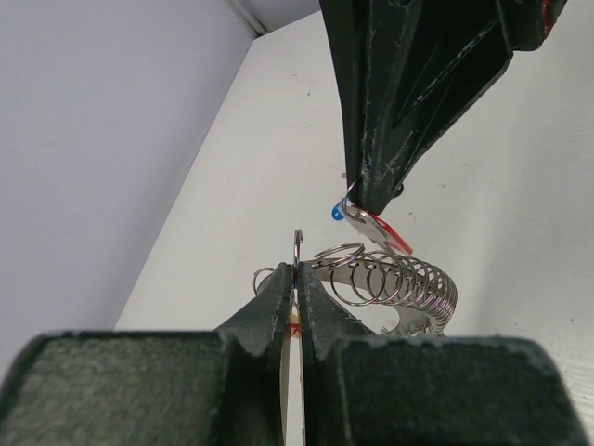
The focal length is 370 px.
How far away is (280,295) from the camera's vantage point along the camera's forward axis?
0.345 feet

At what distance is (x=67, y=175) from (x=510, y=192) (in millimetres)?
628

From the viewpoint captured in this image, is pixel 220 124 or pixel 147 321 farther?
pixel 220 124

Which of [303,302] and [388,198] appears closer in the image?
[303,302]

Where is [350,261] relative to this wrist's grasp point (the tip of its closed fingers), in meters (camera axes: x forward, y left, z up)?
(0.005, -0.022, 0.003)

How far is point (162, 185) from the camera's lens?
2.319ft

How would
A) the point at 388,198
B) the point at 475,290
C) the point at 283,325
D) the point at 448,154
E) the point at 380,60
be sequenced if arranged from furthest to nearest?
1. the point at 448,154
2. the point at 475,290
3. the point at 388,198
4. the point at 380,60
5. the point at 283,325

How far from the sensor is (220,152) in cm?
67.9

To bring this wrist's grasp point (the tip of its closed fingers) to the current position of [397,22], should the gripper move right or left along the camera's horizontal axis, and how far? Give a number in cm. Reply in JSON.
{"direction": "right", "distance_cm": 2.9}

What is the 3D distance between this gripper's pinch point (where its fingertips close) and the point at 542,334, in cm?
22.3

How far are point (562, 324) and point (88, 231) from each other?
65.4cm

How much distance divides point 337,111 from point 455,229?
10.52 inches

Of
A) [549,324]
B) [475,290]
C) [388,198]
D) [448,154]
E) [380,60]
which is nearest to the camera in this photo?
[380,60]

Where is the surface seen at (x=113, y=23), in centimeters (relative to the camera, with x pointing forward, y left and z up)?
(62.9, 32.1, 35.5)

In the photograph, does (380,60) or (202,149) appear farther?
(202,149)

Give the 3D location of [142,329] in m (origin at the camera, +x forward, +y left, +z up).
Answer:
(0.576, 0.247, -0.163)

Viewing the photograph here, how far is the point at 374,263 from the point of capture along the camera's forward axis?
156 millimetres

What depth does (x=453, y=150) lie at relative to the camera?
0.38m

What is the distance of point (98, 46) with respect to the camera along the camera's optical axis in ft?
2.01

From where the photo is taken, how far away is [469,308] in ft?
1.00

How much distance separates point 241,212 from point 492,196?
0.34 meters

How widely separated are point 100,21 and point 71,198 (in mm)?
306

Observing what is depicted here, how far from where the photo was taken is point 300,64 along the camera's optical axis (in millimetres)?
650

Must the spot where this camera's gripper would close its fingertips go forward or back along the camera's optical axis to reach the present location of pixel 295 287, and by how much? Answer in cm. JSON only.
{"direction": "back", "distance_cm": 3.1}

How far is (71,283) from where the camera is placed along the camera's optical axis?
23.50 inches

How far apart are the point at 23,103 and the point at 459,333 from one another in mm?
658

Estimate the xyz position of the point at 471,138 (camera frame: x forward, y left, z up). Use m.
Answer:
(0.374, -0.181, 0.091)
